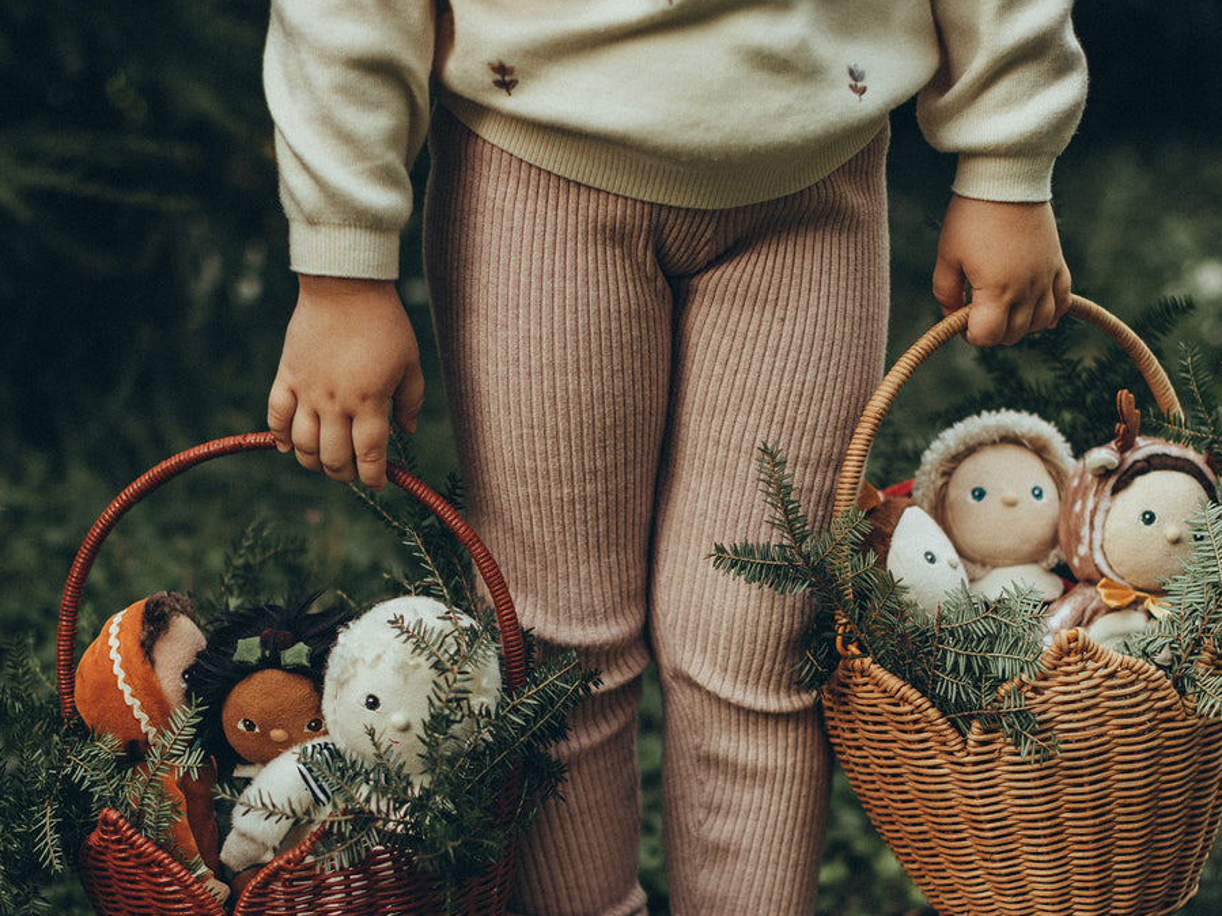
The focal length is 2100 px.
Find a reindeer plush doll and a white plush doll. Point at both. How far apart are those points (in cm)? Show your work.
Reindeer plush doll: pixel (1127, 527), depth ≈ 88.5 cm
White plush doll: pixel (371, 716), depth ≈ 80.8 cm
Difference across the image ≈ 31.8 cm
Depth difference = 88.5 - 80.8 = 7.7 cm
Straight-line distance = √(difference across the image² + depth difference²) = √(31.8² + 7.7²) = 32.7 cm
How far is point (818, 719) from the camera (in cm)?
91.1
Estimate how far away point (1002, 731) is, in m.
0.831
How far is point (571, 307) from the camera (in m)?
0.845
